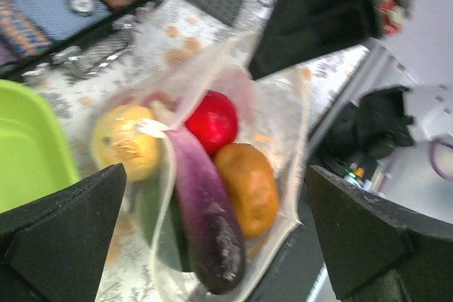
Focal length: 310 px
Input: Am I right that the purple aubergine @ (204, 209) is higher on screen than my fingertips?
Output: No.
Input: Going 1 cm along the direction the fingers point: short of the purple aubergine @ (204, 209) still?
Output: Yes.
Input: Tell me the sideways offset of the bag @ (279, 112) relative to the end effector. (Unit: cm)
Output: Something like 10.4 cm right.
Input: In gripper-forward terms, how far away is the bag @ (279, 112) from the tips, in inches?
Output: Looks like 11.0 in.
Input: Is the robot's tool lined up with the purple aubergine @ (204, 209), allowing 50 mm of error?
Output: No.
